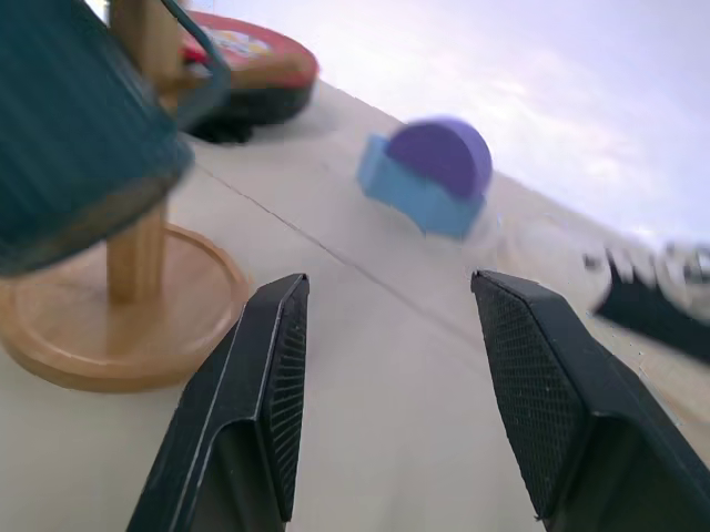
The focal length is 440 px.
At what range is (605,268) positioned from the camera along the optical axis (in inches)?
13.19

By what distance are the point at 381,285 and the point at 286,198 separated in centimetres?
12.9

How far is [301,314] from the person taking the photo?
3.46 inches

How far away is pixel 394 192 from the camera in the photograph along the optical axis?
0.41 meters

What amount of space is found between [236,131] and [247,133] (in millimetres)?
23

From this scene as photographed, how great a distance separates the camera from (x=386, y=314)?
30.9 cm

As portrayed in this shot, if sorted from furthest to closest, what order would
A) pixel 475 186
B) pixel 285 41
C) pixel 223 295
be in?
pixel 285 41 → pixel 475 186 → pixel 223 295

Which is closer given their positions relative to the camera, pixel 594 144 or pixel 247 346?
pixel 247 346

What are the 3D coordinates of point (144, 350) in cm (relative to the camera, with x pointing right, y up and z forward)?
(-10.3, -4.3, 21.8)

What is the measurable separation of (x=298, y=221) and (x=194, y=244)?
0.11 m

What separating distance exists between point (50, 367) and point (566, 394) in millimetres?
217

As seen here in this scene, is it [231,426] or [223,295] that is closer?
[231,426]

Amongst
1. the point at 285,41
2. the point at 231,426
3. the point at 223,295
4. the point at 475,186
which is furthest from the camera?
the point at 285,41

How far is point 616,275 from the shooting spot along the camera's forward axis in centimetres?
32.9

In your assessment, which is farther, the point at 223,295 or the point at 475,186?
the point at 475,186

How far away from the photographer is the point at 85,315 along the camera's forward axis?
225mm

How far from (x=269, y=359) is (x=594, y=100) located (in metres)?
0.62

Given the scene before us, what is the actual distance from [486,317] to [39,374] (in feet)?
0.67

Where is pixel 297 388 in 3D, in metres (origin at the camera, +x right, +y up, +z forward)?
(-0.009, -0.022, 0.077)

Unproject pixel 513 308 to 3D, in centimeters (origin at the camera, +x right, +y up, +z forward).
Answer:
(2.9, -0.8, 7.8)

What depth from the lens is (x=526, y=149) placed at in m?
0.61

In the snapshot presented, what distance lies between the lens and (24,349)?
20.0cm

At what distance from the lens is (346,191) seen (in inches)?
17.83
